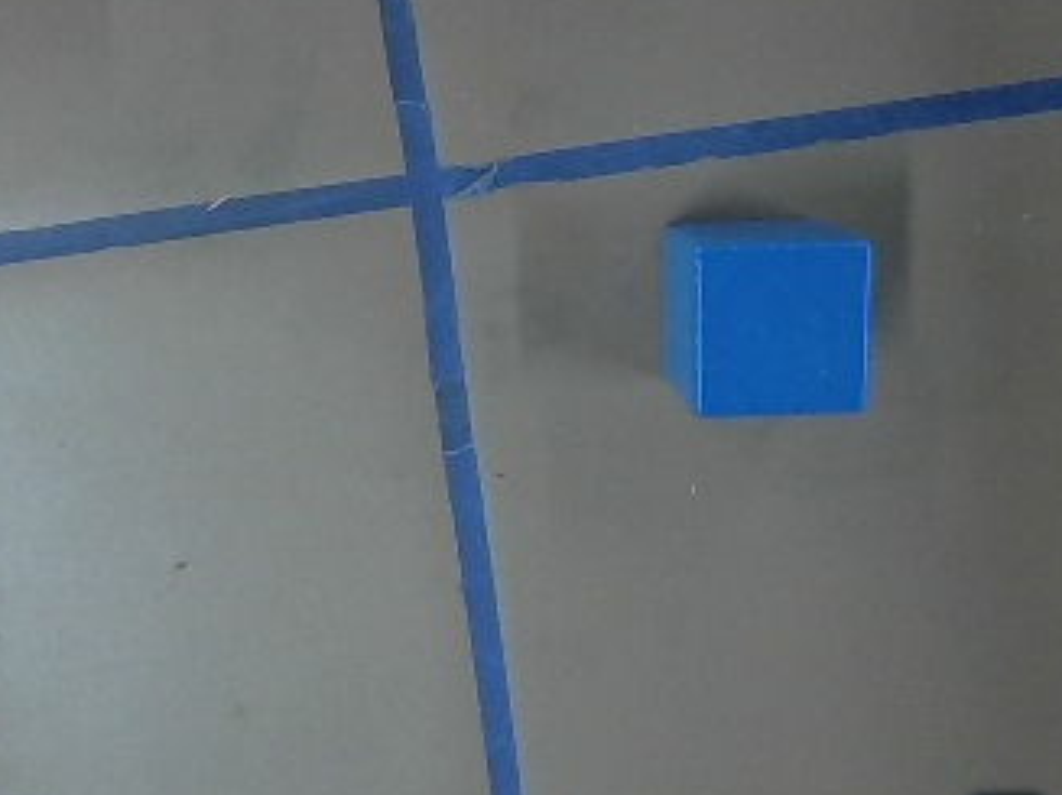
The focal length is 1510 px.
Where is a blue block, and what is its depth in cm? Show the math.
Location: (768, 300)
Edges: (667, 319), (868, 319)
Size in the image = 868 - 667 = 201 px
Actual size ≈ 5.6 cm
Depth = focal length · actual size / size in the image = 1510 · 5.6 / 201 = 42.1 cm
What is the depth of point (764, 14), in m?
0.454
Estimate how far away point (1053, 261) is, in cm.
46.5
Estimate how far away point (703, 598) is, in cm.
48.3
